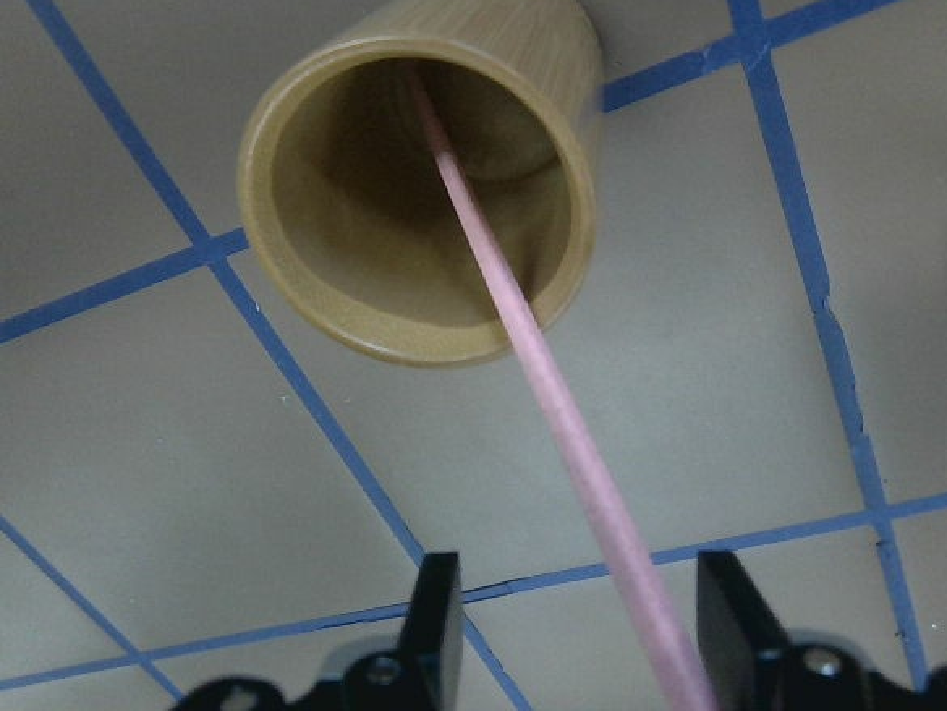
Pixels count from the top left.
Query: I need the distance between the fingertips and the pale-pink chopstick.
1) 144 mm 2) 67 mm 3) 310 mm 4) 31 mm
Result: 4) 31 mm
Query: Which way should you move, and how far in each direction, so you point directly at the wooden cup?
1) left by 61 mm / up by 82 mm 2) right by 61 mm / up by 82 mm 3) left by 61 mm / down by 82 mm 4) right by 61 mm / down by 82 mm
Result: 1) left by 61 mm / up by 82 mm
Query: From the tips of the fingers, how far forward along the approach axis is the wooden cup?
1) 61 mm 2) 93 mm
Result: 1) 61 mm
